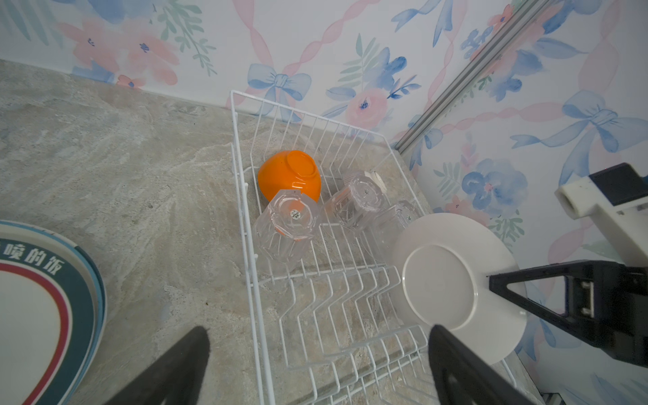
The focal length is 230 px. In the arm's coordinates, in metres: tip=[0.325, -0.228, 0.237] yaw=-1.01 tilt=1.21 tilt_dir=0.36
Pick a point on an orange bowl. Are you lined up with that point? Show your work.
Orange bowl: pixel (289, 170)
Going straight down, the gripper lands at: (221, 385)
Offset right in the image ≈ 0.025 m
Offset up in the image ≈ 0.250 m
Image right, in the arm's axes = (cos(yaw), sin(yaw)) = (cos(-1.01), sin(-1.01)) = (0.532, -0.847)
Image up, in the arm's axes = (-sin(yaw), cos(yaw)) = (0.847, 0.532)
Move = offset right × image right + offset up × image up = 0.025 × (0.532, -0.847) + 0.250 × (0.847, 0.532) = (0.225, 0.112) m
New position = tip + move = (0.325, -0.228) + (0.225, 0.112) = (0.550, -0.116) m
Distance to move = √(0.225² + 0.112²) = 0.251 m
Lined up (within 0.02 m)? 0.251 ≥ 0.02, so no
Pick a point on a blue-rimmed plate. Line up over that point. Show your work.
Blue-rimmed plate: pixel (52, 291)
Going straight down, the gripper lands at: (221, 385)
Offset right in the image ≈ -0.163 m
Offset up in the image ≈ 0.056 m
Image right, in the arm's axes = (cos(yaw), sin(yaw)) = (cos(-1.01), sin(-1.01)) = (0.532, -0.847)
Image up, in the arm's axes = (-sin(yaw), cos(yaw)) = (0.847, 0.532)
Move = offset right × image right + offset up × image up = -0.163 × (0.532, -0.847) + 0.056 × (0.847, 0.532) = (-0.039, 0.168) m
New position = tip + move = (0.325, -0.228) + (-0.039, 0.168) = (0.286, -0.060) m
Distance to move = √((-0.039)² + 0.168²) = 0.172 m
Lined up already (within 0.02 m)? 0.172 ≥ 0.02, so no
